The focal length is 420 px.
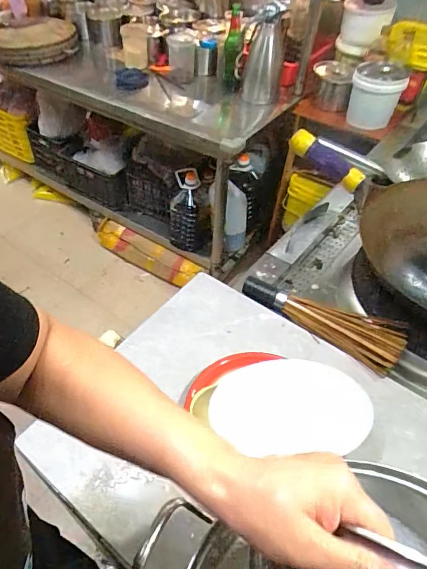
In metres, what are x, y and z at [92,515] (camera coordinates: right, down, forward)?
(-0.171, 0.327, 0.556)

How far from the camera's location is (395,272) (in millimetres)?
918

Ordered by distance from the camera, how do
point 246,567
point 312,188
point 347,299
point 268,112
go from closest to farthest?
point 246,567, point 347,299, point 268,112, point 312,188

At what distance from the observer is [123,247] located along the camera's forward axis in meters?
1.934

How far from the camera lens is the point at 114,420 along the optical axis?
1.027 feet

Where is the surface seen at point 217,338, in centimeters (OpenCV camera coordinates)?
(0.5, 10.4, 78.4)

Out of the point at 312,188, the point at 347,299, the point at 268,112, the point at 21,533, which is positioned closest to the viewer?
the point at 21,533

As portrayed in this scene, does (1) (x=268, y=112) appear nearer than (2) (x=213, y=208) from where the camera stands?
Yes

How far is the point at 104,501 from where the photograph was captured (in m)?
0.570

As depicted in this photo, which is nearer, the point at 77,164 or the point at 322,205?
the point at 322,205

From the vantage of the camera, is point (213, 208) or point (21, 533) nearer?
point (21, 533)

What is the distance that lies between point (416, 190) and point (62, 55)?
142.5 centimetres

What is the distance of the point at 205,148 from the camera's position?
4.222 ft

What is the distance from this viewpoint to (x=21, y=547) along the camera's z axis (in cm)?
27.1

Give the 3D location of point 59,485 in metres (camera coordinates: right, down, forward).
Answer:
(-0.227, 0.298, 0.578)

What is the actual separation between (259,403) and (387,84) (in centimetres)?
106.3

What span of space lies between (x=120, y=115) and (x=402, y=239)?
3.301 feet

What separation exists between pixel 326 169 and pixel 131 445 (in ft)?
4.788

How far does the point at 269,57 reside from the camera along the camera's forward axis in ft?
4.482

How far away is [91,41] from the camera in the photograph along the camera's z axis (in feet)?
5.292

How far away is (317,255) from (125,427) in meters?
0.803

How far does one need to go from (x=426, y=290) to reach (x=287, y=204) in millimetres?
919

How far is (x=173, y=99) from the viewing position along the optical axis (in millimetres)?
1454
